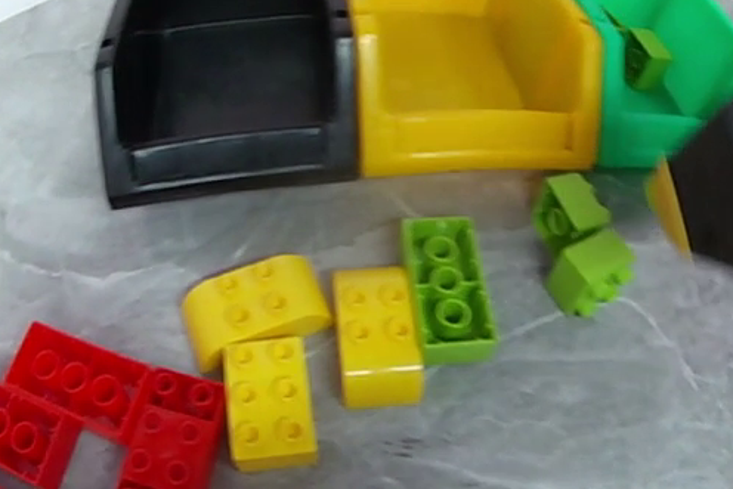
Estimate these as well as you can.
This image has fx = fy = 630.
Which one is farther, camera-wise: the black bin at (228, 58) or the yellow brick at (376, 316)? The black bin.
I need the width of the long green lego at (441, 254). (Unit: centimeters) 3.0cm.
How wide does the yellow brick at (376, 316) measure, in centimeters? 3.1cm.
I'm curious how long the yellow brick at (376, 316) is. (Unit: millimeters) 57mm.
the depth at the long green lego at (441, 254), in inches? 11.0in.
